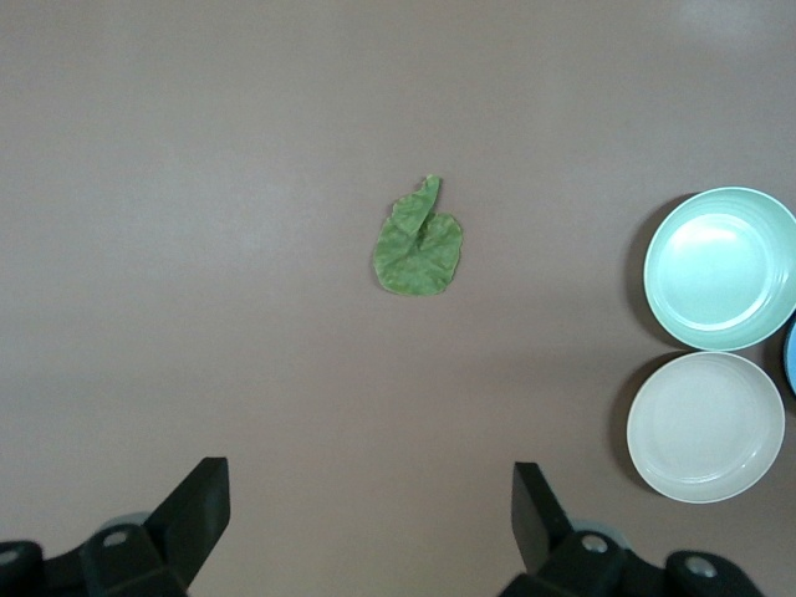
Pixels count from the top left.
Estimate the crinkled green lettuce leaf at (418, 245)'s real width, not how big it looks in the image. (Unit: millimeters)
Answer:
99 mm
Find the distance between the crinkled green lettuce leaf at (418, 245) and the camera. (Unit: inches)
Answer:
23.3 in
